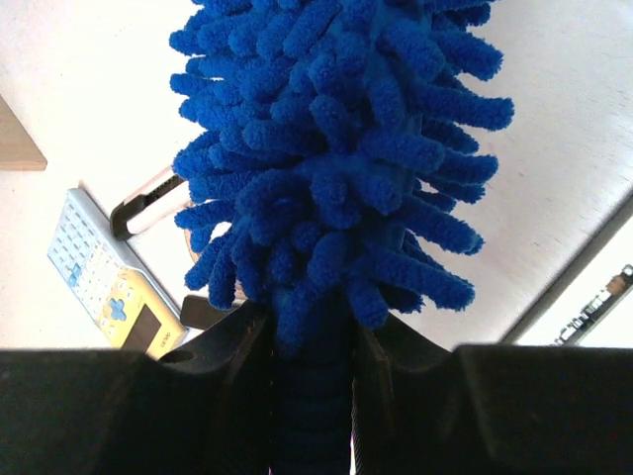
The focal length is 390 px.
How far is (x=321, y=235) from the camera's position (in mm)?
97

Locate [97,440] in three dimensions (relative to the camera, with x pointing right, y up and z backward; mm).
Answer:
(-17, -16, -30)

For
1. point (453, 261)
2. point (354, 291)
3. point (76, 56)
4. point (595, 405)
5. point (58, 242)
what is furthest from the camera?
point (58, 242)

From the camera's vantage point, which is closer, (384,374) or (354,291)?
(384,374)

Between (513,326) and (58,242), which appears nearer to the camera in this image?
(513,326)

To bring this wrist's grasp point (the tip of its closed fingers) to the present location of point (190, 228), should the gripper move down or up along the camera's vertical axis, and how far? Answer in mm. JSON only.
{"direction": "up", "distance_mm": 21}

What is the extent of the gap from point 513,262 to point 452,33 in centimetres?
11.4

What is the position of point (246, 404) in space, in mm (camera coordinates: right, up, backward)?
(-13, -30, -70)

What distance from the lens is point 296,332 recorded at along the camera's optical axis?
0.10 metres

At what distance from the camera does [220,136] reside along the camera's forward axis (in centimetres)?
10.3

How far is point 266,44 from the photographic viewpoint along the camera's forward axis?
98 mm

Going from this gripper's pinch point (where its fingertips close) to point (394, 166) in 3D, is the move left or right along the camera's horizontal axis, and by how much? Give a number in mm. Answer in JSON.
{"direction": "right", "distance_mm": 21}

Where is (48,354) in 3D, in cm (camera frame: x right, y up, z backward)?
(-2.4, -1.0, -3.4)

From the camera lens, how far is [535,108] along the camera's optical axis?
16.2 cm

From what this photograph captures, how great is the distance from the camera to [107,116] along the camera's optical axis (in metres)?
0.30

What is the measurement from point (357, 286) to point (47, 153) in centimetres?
37.5

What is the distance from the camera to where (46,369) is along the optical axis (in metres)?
0.03

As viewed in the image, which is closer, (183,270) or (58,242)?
(183,270)

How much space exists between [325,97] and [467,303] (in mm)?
58

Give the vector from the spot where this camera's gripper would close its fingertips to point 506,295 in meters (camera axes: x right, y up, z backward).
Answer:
(0.090, -0.009, -0.030)

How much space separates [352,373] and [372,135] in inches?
2.57

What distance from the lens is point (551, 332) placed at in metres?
0.17

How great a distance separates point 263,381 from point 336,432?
0.03 meters

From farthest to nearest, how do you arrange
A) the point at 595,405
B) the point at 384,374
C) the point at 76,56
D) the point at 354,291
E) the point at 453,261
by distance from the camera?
the point at 76,56, the point at 453,261, the point at 354,291, the point at 384,374, the point at 595,405

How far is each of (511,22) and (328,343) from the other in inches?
6.09

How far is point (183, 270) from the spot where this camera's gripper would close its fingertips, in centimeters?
16.4

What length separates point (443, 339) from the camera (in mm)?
197
